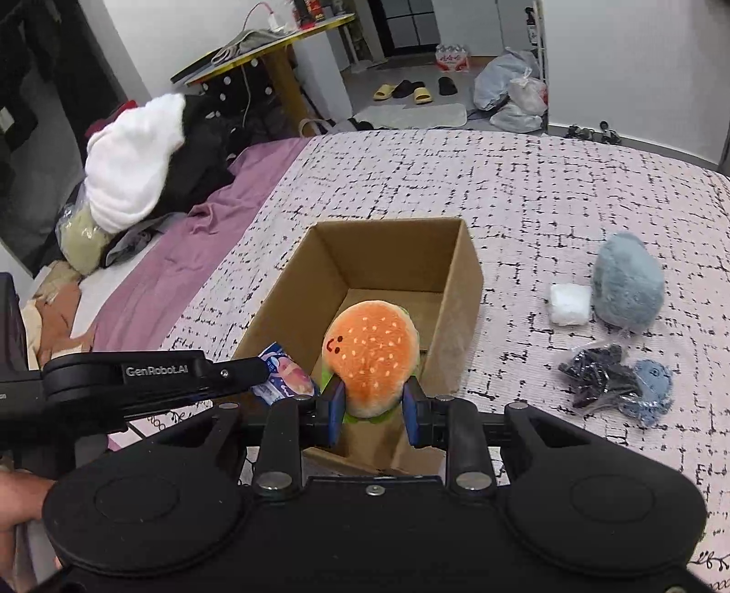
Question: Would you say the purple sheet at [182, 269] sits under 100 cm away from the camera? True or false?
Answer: True

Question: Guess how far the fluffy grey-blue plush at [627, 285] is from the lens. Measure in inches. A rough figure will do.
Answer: 9 in

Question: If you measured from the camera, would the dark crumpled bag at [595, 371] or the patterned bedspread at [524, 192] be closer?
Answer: The dark crumpled bag

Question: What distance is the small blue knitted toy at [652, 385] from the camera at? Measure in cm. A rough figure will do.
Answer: 21 cm

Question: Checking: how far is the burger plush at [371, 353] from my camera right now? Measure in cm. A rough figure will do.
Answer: 13 cm

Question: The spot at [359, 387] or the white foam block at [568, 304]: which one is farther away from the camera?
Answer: The white foam block at [568, 304]

